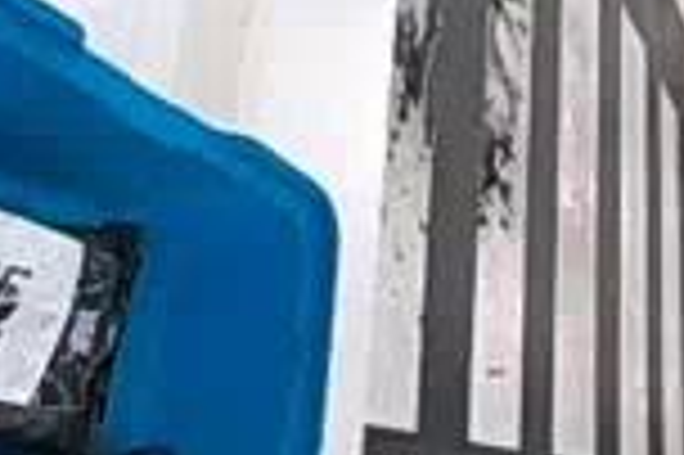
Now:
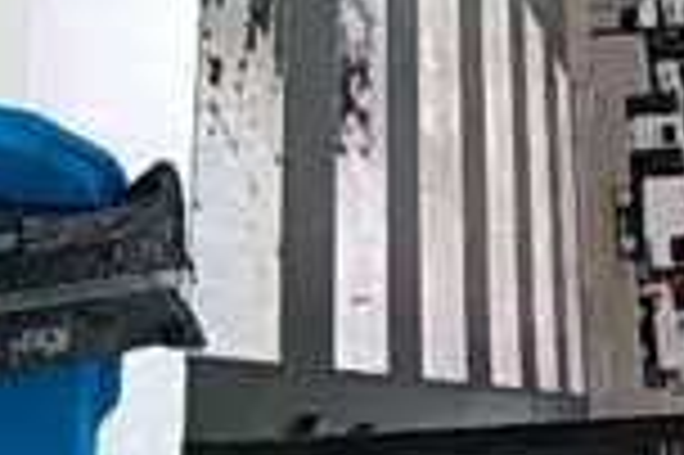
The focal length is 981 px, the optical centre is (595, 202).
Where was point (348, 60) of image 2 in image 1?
[493, 134]
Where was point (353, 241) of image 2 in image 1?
[490, 313]
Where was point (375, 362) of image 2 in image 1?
[507, 437]
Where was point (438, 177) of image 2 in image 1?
[574, 253]
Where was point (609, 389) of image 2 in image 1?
out of view
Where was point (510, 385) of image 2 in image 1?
out of view
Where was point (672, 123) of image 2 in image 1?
out of view
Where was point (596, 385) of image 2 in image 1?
out of view
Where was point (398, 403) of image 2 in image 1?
out of view
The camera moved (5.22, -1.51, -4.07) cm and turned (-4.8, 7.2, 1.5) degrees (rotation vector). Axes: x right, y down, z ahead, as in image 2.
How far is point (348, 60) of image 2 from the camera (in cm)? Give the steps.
In image 1: (493, 134)
Lens distortion: small
Corrected for the turn = (493, 134) rotated by (4.8, -7.2, -1.5) degrees = (362, 53)
Parallax in x = 362 - 348 = 14 px
Pixels from centre = 362 - 595 = -233 px
Depth = (focal length * move right - pixels from centre * move ahead) / parallax = (981 * 5.22 - (-233) * (-4.07)) / 14 = (5120.82 - 948.31) / 14 = 4172.51 / 14 = 298.0 cm
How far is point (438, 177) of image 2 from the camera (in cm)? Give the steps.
In image 1: (574, 253)
Lens distortion: small
Corrected for the turn = (574, 253) rotated by (4.8, -7.2, -1.5) degrees = (450, 173)
Parallax in x = 450 - 438 = 12 px
Pixels from centre = 450 - 595 = -145 px
Depth = (focal length * move right - pixels from centre * move ahead) / parallax = (981 * 5.22 - (-145) * (-4.07)) / 12 = (5120.82 - 590.15) / 12 = 4530.67 / 12 = 377.6 cm
